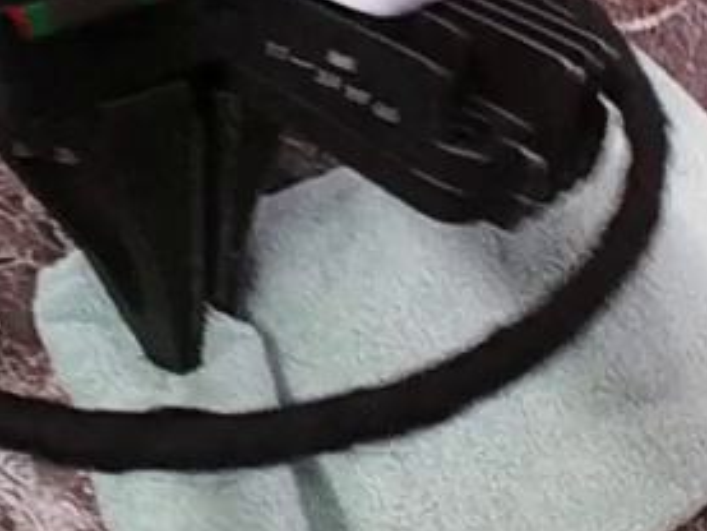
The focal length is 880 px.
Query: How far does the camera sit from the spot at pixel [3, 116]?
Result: Approximately 0.131 m.
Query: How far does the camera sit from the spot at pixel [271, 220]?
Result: Approximately 0.229 m.
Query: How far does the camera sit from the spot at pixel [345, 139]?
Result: Approximately 0.112 m.
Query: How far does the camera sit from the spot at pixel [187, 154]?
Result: Approximately 0.166 m.
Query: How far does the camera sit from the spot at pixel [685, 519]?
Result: Approximately 0.195 m.
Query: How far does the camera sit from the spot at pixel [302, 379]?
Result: Approximately 0.211 m.
